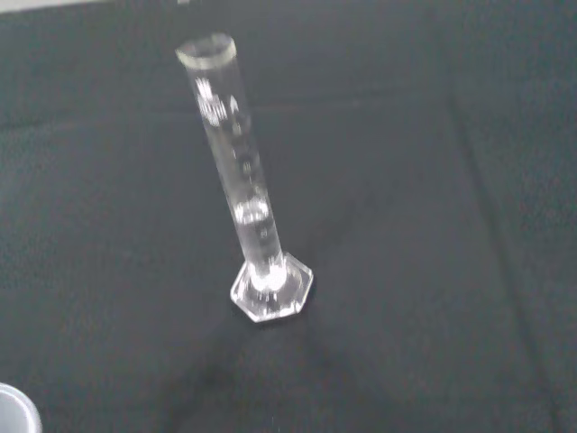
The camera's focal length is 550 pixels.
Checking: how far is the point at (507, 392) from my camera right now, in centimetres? The point at (507, 392) lies at roughly 32.8 cm from the camera.
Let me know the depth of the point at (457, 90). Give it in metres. In this image, the depth of the point at (457, 90) is roughly 0.558 m.
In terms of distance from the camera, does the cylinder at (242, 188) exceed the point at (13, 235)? No
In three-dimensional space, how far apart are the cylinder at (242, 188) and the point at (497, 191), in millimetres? The distance from the cylinder at (242, 188) to the point at (497, 191) is 227 mm.
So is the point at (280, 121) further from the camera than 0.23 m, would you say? Yes
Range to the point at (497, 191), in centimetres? The camera is separated from the point at (497, 191) by 44.9 cm.
